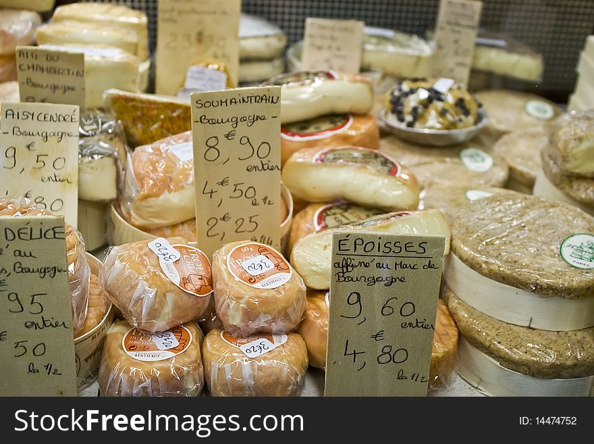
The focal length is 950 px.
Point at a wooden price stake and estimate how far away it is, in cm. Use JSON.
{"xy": [237, 166], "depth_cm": 52.2}
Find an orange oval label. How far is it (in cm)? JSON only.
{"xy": [156, 343], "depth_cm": 48.1}
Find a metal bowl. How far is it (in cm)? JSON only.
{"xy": [433, 134], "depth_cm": 70.3}
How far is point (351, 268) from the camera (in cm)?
42.7
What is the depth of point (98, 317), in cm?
49.1
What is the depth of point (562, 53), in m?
0.84
